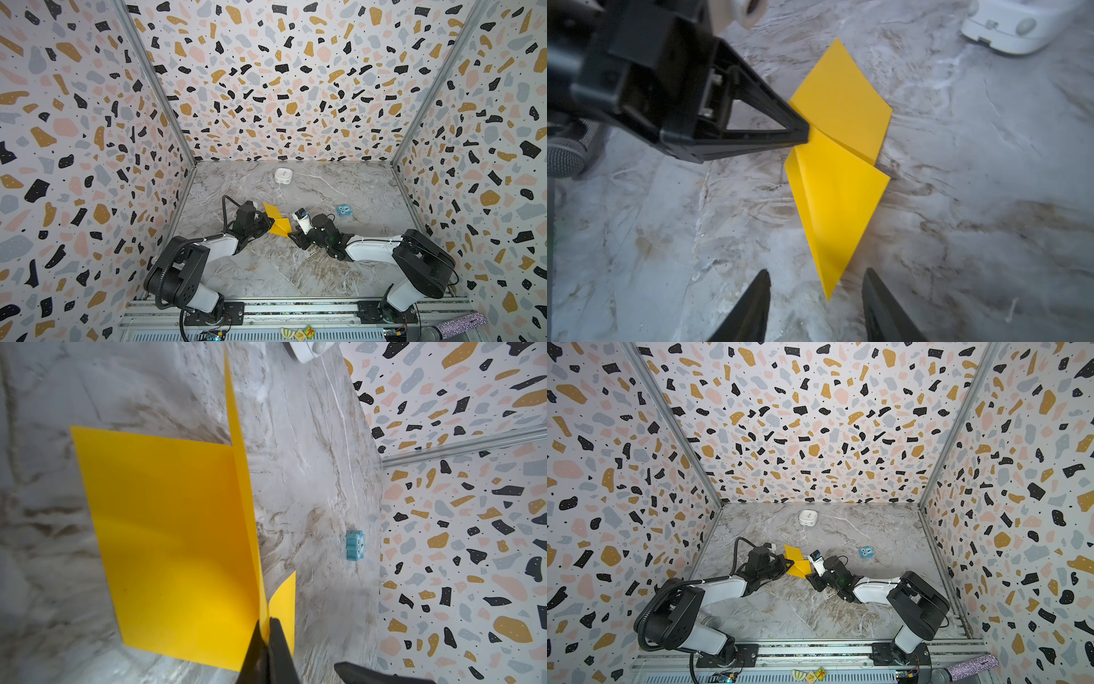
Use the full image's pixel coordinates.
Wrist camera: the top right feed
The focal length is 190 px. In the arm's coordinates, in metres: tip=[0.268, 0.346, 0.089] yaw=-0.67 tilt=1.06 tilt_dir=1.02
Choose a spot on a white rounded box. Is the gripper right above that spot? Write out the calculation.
White rounded box: at (1021, 26)
Spot straight below the gripper: (827, 285)
Gap right in the picture ≈ 0.213 m
Gap up in the picture ≈ 0.215 m
Picture right, in the arm's axes = (cos(yaw), sin(yaw)) = (cos(-0.67), sin(-0.67)) = (0.784, -0.621)
Picture up, in the arm's axes = (-sin(yaw), cos(yaw)) = (0.621, 0.784)
Move = gap right * picture right + gap up * picture up = 0.213 * (0.784, -0.621) + 0.215 * (0.621, 0.784) = (0.301, 0.036) m
Goal = tip + move = (0.268, 0.346) + (0.301, 0.036) = (0.569, 0.382) m
Length of the move = sqrt(0.301^2 + 0.036^2) = 0.303 m
Lined up (within 0.02 m)? 0.303 >= 0.02, so no
